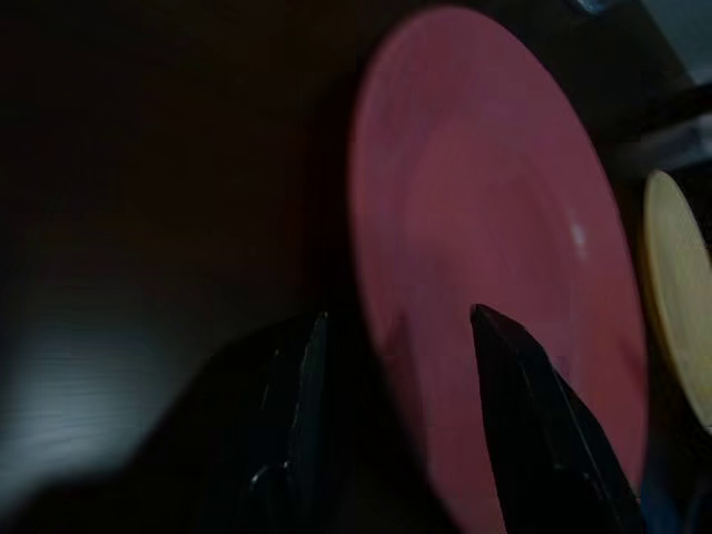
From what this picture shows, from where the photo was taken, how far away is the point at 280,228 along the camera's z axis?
4.70 inches

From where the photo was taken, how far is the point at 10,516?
73 mm

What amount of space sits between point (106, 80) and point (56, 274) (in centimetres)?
4.4

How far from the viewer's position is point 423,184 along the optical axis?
0.157 m

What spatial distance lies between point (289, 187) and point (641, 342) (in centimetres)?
21.4

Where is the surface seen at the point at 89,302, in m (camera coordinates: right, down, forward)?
(-0.053, 0.007, 0.087)

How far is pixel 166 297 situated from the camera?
3.80 inches

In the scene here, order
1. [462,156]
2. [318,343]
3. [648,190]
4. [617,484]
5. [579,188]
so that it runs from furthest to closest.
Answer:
[648,190] → [579,188] → [462,156] → [318,343] → [617,484]

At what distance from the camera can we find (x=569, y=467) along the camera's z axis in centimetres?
6.6

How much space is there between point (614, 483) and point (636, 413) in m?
0.185

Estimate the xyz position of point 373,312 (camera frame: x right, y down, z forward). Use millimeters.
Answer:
(3, 11, 109)

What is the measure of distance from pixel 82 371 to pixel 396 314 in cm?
7.4

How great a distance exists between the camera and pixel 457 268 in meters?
0.161

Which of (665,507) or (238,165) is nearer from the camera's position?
(238,165)

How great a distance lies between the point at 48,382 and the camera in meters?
0.080

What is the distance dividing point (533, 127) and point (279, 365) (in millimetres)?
188

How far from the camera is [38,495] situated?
7.6 centimetres

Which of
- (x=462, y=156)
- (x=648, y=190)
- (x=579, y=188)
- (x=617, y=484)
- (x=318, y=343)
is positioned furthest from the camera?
(x=648, y=190)

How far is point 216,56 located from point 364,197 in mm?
54

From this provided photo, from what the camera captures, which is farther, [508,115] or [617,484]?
[508,115]

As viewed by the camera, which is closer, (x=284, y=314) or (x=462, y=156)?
(x=284, y=314)

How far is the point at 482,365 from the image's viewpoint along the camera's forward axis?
9.8 centimetres

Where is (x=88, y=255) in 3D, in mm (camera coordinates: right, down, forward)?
(-54, -2, 89)
